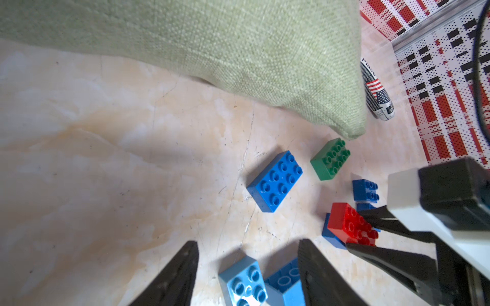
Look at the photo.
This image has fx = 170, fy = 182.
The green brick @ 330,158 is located seven inches from the end effector's fingertips.
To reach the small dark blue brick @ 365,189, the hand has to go right.
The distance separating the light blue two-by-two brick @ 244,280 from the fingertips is three inches.
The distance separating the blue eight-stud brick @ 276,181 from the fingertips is four inches.
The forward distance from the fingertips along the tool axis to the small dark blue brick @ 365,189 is six inches.
